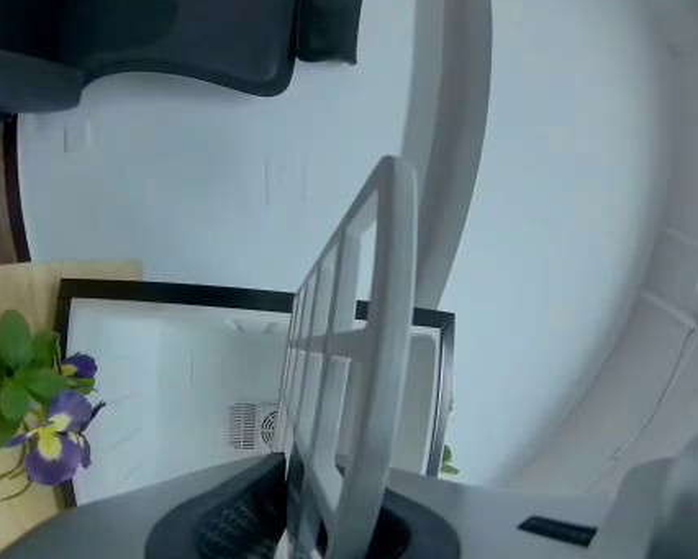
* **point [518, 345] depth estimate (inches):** 36
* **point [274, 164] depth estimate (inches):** 24
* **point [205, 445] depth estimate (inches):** 12
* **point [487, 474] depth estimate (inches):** 53
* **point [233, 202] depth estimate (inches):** 24
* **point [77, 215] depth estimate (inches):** 17
